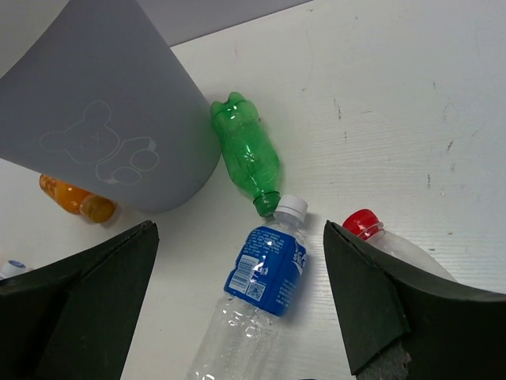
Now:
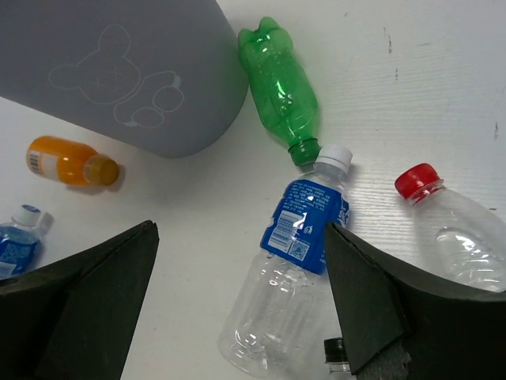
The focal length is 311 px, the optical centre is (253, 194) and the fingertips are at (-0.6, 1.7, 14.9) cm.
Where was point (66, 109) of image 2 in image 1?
[53, 167]
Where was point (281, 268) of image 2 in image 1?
[240, 309]
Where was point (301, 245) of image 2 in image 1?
[258, 286]
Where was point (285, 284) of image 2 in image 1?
[244, 325]
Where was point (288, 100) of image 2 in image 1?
[251, 159]
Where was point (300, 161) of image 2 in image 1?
[263, 211]
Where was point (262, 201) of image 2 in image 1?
[232, 250]
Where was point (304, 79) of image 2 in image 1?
[267, 142]
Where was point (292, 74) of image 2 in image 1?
[257, 138]
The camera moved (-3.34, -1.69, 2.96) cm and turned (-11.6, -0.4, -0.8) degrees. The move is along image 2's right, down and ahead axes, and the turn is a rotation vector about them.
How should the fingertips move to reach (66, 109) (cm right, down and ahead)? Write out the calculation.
Same point in image 1: (53, 167)
Lens distortion: small
Corrected for the turn = (53, 167) rotated by (11.6, 0.4, 0.8) degrees = (49, 99)
Shift in x = 49 - 66 = -17 px
Pixels from centre = 49 - 253 = -204 px
Depth = (focal length * move right - pixels from centre * move ahead) / shift = (311 * (-3.34) - (-204) * 2.96) / (-17) = (-1038.74 - (-603.84)) / (-17) = -434.9 / (-17) = 25.6 cm
Right of the camera: about -15.6 cm
Down from the camera: about -7.1 cm
Offset = (right, down, depth) - fingertips = (-15.6, -7.1, 25.6) - (-0.6, 1.7, 14.9) = (-15.0, -8.8, 10.7) cm
If I closed now, would that point be between the fingertips? no
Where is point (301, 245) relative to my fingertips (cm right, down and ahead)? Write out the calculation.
Same point in image 1: (258, 286)
Lens distortion: small
Corrected for the turn = (258, 286) rotated by (11.6, 0.4, 0.8) degrees = (259, 221)
Shift in x = 259 - 301 = -42 px
Pixels from centre = 259 - 253 = 6 px
Depth = (focal length * move right - pixels from centre * move ahead) / shift = (311 * (-3.34) - 6 * 2.96) / (-42) = (-1038.74 - 17.76) / (-42) = -1056.5 / (-42) = 25.2 cm
Right of the camera = (x - centre x) * depth / focal length = (301 - 253) * 25.2 / 311 = 3.9 cm
Down from the camera = (y - centre y) * depth / focal length = (245 - 194) * 25.2 / 311 = 4.1 cm
Offset = (right, down, depth) - fingertips = (3.9, 4.1, 25.2) - (-0.6, 1.7, 14.9) = (4.5, 2.4, 10.3) cm
If I closed now, would that point be between the fingertips? no
